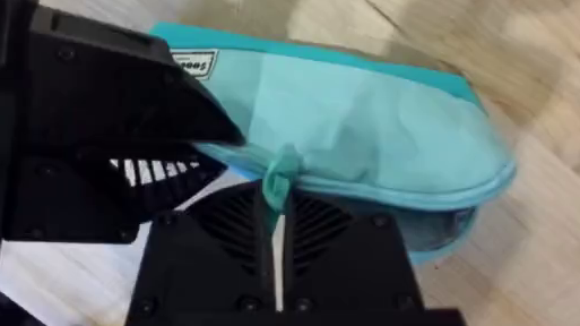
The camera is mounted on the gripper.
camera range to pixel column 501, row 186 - 20cm
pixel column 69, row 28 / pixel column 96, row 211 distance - 7cm
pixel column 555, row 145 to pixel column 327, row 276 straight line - 20cm
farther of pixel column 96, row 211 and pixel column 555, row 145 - Pixel column 555, row 145
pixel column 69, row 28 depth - 14cm
